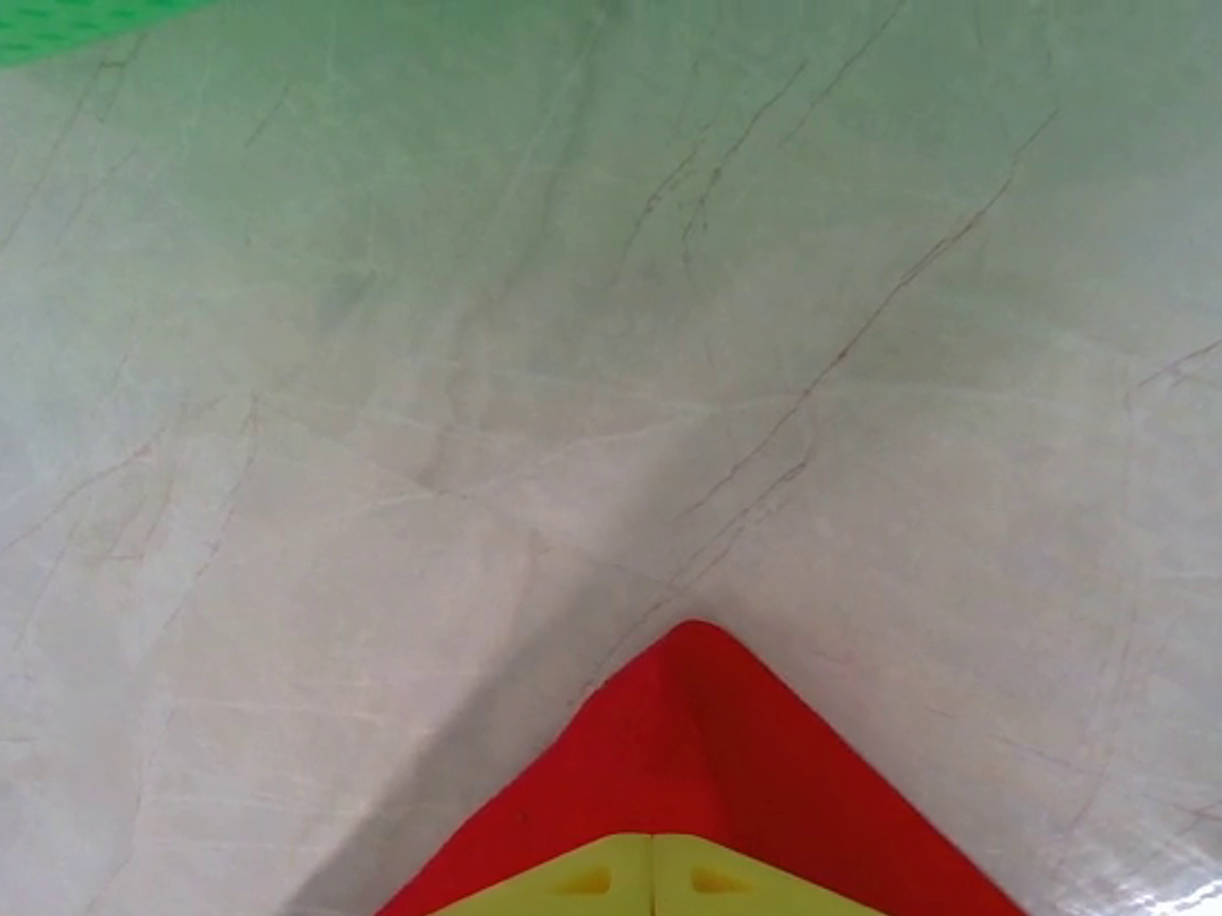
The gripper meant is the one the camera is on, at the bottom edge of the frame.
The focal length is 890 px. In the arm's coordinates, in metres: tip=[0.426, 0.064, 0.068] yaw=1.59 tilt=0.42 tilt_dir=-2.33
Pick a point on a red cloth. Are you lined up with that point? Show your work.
Red cloth: at (690, 742)
Going straight down, the gripper lands at: (741, 729)
Offset right in the picture: about -0.008 m
Offset up in the picture: about -0.002 m
Picture right, in the arm's axes = (cos(yaw), sin(yaw)) = (cos(1.59), sin(1.59)) = (-0.019, 1.000)
Picture up, in the arm's axes = (-sin(yaw), cos(yaw)) = (-1.000, -0.019)
Move = offset right * picture right + offset up * picture up = -0.008 * (-0.019, 1.000) + (-0.002) * (-1.000, -0.019) = (0.002, -0.008) m
Target = tip + move = (0.426, 0.064) + (0.002, -0.008) = (0.428, 0.056) m
Length of the move = sqrt(0.002^2 + (-0.008)^2) = 0.008 m
Lined up (within 0.02 m)? 0.008 < 0.02, so yes
